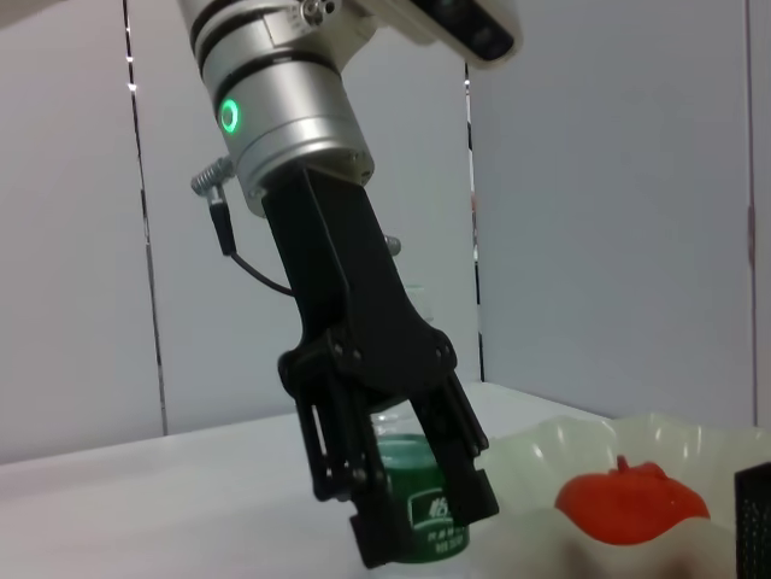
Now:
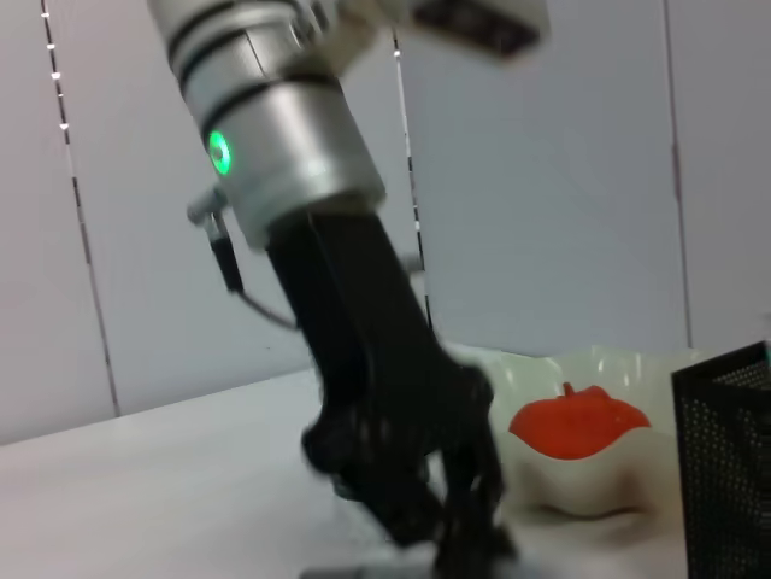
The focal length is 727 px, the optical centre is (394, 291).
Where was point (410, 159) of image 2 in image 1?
[473, 196]
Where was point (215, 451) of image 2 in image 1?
[254, 484]
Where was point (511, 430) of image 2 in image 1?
[557, 504]
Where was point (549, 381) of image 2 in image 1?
[603, 446]
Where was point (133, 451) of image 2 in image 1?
[175, 475]
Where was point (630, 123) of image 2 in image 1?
[706, 182]
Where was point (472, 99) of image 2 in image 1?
[542, 143]
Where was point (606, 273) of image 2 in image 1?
[670, 333]
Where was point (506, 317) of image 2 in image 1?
[561, 368]
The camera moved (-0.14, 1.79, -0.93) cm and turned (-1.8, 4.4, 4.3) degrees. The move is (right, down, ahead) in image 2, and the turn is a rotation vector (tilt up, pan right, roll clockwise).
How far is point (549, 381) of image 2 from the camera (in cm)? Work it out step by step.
Same point in image 1: (603, 446)
Lens distortion: small
With the camera's turn undone = (603, 446) rotated by (1.8, -4.4, -4.3) degrees = (553, 406)
Parallax in y = 406 - 381 = 25 px
Pixels from centre = 406 - 291 = 115 px
Depth = (focal length * move down - pixels from centre * move ahead) / parallax = (727 * 1.79 - 115 * (-0.93)) / 25 = (1301.33 - (-106.95)) / 25 = 1408.28 / 25 = 56.3 cm
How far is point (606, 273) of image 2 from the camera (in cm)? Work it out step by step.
Same point in image 1: (670, 333)
Lens distortion: small
With the camera's turn undone = (670, 333) rotated by (1.8, -4.4, -4.3) degrees = (609, 291)
Parallax in y = 291 - 273 = 18 px
Pixels from centre = 291 - 291 = 0 px
Depth = (focal length * move down - pixels from centre * move ahead) / parallax = (727 * 1.79 - 0 * (-0.93)) / 18 = (1301.33 - 0) / 18 = 1301.33 / 18 = 72.3 cm
